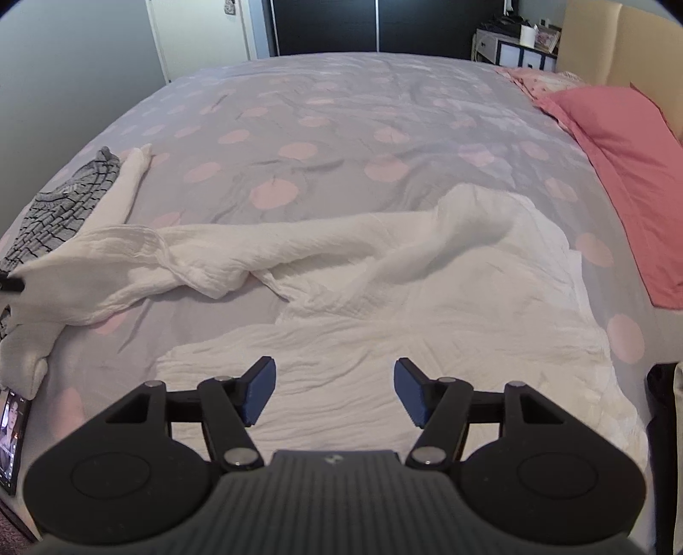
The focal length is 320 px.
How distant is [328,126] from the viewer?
60.3 cm

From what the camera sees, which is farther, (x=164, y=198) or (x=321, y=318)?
(x=164, y=198)

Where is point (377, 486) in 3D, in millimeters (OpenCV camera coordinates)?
(7, 35, 48)

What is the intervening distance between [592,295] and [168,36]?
2.965 meters

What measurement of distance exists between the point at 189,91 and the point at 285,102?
56.9 cm

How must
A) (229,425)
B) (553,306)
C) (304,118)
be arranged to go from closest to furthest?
(229,425)
(553,306)
(304,118)

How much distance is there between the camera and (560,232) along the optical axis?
0.364 meters

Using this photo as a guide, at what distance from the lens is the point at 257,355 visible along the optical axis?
287mm

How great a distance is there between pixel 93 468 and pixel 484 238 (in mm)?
413

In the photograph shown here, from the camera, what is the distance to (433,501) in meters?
0.043

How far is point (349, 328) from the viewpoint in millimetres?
308

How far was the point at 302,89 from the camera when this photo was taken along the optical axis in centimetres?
78.7

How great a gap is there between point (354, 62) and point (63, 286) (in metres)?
1.185

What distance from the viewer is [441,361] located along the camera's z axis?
0.280 metres

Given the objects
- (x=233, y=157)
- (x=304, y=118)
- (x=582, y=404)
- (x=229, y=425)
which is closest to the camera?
(x=229, y=425)

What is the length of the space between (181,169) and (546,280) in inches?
24.99

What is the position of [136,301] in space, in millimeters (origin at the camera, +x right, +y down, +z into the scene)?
(-249, 17, 342)

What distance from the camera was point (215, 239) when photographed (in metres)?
0.369

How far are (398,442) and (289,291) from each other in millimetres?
190

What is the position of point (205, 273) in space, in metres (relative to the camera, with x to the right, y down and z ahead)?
(-0.148, -0.015, 0.336)

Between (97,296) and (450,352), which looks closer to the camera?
(450,352)

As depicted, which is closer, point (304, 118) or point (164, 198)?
point (164, 198)

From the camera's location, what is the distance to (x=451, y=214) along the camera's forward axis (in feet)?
1.181
